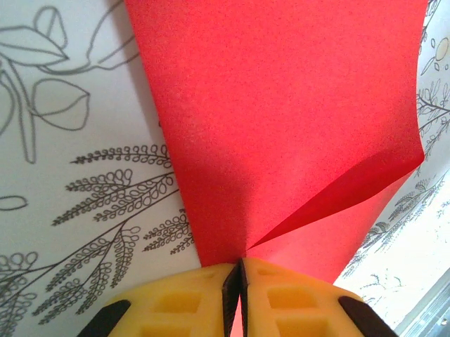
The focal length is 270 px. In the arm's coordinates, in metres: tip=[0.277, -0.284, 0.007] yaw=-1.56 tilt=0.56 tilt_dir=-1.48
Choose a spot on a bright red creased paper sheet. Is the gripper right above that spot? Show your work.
Bright red creased paper sheet: at (285, 98)
Spot straight below the gripper: (232, 269)
Gap right in the picture ≈ 0.016 m
Gap up in the picture ≈ 0.056 m
Picture right, in the arm's axes = (cos(yaw), sin(yaw)) = (cos(-1.56), sin(-1.56)) = (0.011, -1.000)
Picture up, in the arm's axes = (-sin(yaw), cos(yaw)) = (1.000, 0.011)
Move = gap right × picture right + gap up × picture up = 0.016 × (0.011, -1.000) + 0.056 × (1.000, 0.011) = (0.056, -0.015) m
Goal = tip + move = (0.277, -0.284) + (0.056, -0.015) = (0.333, -0.299) m
Length of the move = √(0.056² + (-0.015)²) = 0.058 m
Lined up (within 0.02 m)? 0.058 ≥ 0.02, so no
